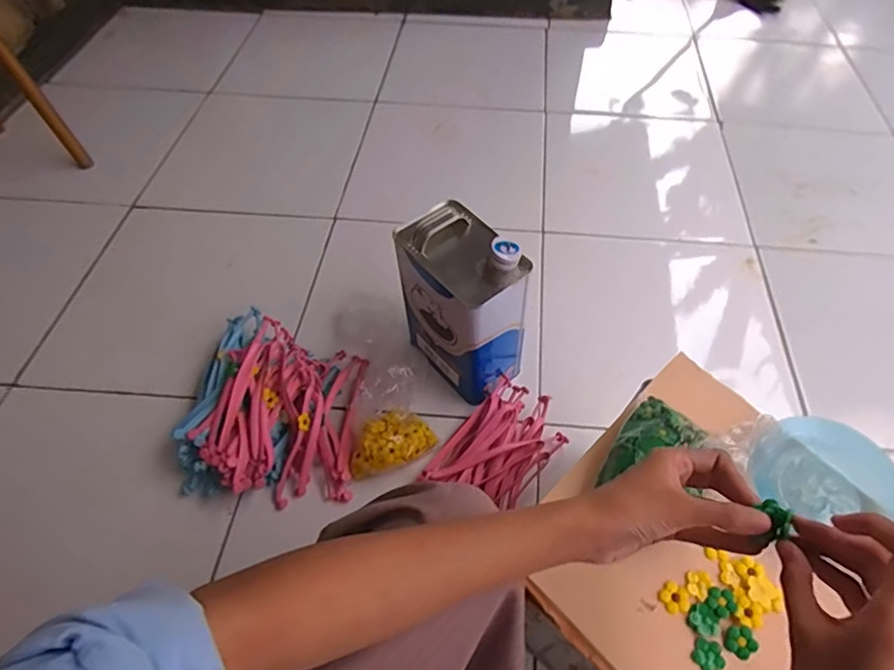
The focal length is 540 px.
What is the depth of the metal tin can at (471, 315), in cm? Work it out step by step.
Edges: (446, 200), (480, 402)
Physical size ≈ 28.1 cm
Size in the image = √((480 − 446)² + (402 − 200)²) = 205 px
Depth = focal length × physical size ÷ size in the image = 540 × 28.1 ÷ 205 = 74.0 cm
